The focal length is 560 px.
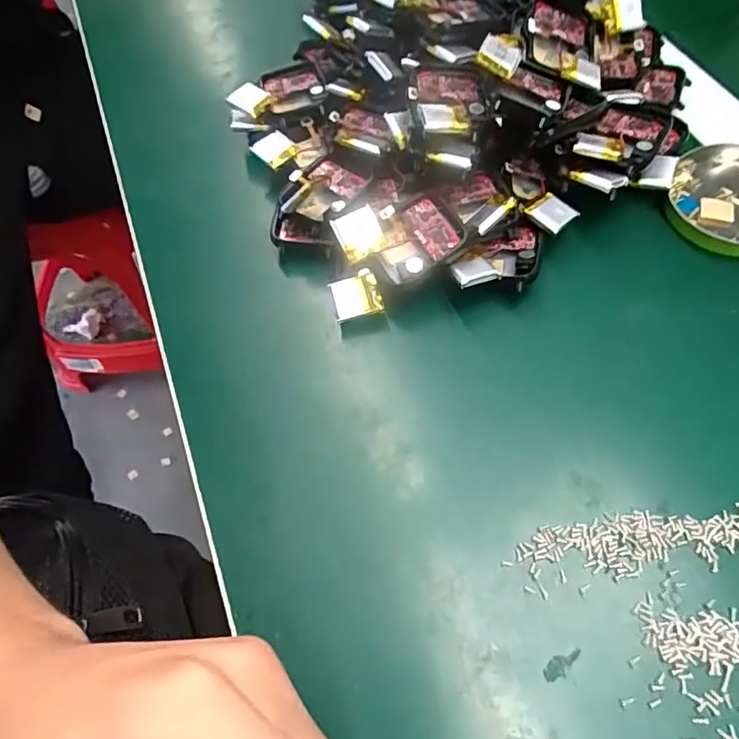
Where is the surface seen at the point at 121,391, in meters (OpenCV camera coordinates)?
(-0.462, 0.043, 1.061)

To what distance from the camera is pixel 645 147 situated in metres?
0.262

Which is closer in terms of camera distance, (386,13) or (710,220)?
(710,220)

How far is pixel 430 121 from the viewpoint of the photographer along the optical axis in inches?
9.76

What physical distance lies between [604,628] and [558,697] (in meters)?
0.028

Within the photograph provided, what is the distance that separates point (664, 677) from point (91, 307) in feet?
3.923

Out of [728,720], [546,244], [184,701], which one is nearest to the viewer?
[184,701]

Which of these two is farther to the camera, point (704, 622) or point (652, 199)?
point (652, 199)

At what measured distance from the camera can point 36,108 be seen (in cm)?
63.5

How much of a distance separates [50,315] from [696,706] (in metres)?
1.243

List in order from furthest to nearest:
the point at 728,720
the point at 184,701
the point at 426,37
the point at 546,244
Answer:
the point at 426,37 > the point at 546,244 > the point at 728,720 > the point at 184,701

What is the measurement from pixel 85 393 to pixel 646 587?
109.7 cm

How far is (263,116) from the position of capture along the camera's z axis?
30.0cm

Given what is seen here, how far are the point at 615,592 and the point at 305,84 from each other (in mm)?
298

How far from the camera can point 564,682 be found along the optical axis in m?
0.179

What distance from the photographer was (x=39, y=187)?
26.02 inches

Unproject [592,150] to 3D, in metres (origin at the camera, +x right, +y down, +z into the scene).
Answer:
(0.100, -0.098, 0.249)

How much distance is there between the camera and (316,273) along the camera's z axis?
11.07 inches

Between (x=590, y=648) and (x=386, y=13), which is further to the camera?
(x=386, y=13)

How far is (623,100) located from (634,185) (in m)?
0.055

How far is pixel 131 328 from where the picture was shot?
1099 mm

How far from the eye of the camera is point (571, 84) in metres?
0.268

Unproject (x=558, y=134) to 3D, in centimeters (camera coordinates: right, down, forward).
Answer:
(8.8, -10.9, 26.0)
